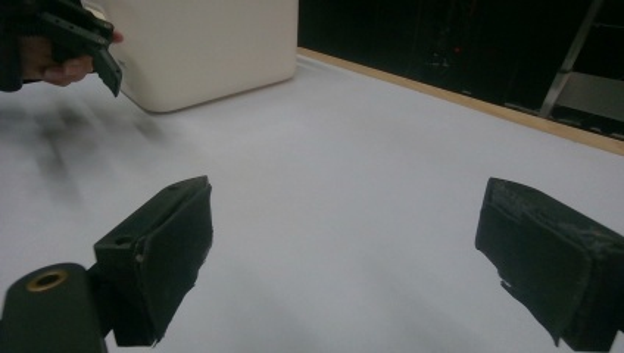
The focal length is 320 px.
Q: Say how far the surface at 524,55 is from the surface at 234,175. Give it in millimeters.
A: about 1660 mm
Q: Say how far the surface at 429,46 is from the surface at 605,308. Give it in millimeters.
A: about 1834 mm
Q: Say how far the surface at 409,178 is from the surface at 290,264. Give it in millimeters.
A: about 146 mm
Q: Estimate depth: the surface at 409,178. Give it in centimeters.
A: about 29.9 cm
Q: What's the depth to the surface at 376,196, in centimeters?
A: about 27.8 cm
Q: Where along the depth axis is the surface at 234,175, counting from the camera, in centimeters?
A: about 29.9 cm
